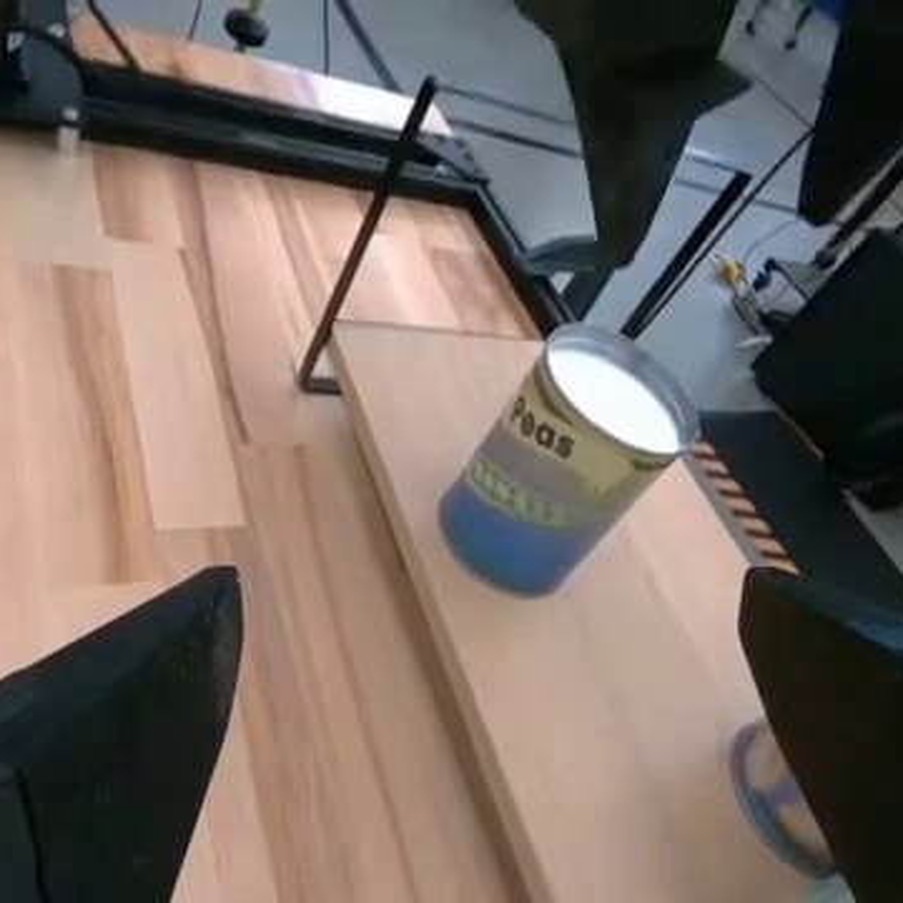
What is the current distance between the fingertips and the blue-labelled can at <593, 430>, in metres? No need to be exact.
Measured from the fingertips, the blue-labelled can at <593, 430> is 0.19 m away.
